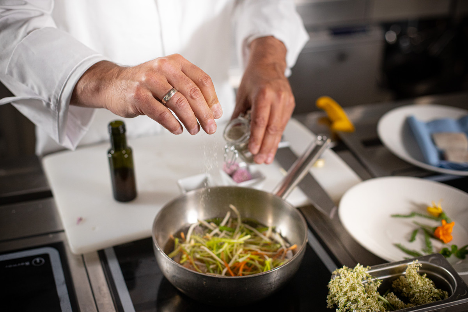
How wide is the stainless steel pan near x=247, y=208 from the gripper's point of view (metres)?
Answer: Maybe 0.181 metres.
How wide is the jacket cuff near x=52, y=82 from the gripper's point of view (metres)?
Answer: Maybe 0.144 metres.
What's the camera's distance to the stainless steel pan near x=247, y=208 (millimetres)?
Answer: 881 millimetres, roughly.
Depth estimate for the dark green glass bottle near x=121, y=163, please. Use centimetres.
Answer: About 91.1 centimetres.
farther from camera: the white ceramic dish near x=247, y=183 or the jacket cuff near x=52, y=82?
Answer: That would be the white ceramic dish.
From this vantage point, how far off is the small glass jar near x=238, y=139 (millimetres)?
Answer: Close to 905 millimetres.
